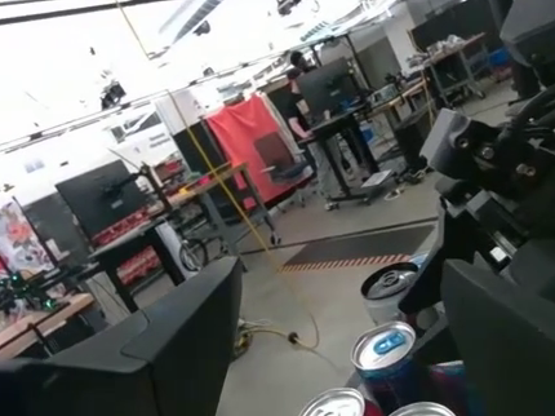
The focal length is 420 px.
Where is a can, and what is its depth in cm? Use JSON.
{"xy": [340, 411], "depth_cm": 28.9}
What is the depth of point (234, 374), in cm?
253.8
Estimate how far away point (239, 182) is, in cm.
486.6
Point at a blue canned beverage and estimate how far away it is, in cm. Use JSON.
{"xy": [382, 352], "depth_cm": 30.7}
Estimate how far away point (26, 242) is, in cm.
358.1
